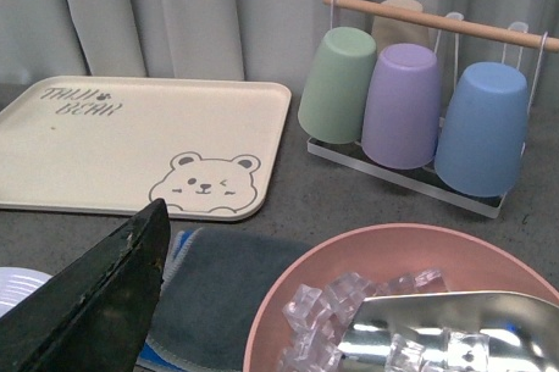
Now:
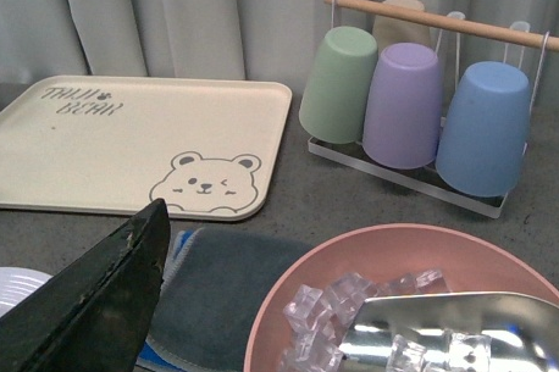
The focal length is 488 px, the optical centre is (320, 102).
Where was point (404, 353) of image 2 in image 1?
[403, 352]
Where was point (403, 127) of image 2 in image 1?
[402, 127]
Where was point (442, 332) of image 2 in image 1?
[441, 331]
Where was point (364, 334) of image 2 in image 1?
[363, 333]
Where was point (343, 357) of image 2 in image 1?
[342, 357]
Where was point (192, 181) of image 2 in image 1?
[191, 181]
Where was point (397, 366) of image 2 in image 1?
[396, 365]
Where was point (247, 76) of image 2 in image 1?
[246, 76]
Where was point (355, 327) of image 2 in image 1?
[354, 326]
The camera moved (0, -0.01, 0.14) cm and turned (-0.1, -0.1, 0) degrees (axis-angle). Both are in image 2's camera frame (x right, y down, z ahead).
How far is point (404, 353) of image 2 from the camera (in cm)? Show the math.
Match in image 1: (403, 352)
Lens distortion: small
Without the rotation = (403, 352) rotated by (0.1, 0.1, 0) degrees = (404, 351)
Disparity in y = 351 - 353 = -2 px, too small to triangulate
Depth ~ 27.9 cm
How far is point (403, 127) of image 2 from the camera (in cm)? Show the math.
Match in image 1: (402, 127)
Lens distortion: small
Without the rotation = (402, 127) rotated by (0.1, 0.1, 0) degrees = (403, 126)
Disparity in y = 126 - 127 = -1 px, too small to triangulate
Depth ~ 44.9 cm
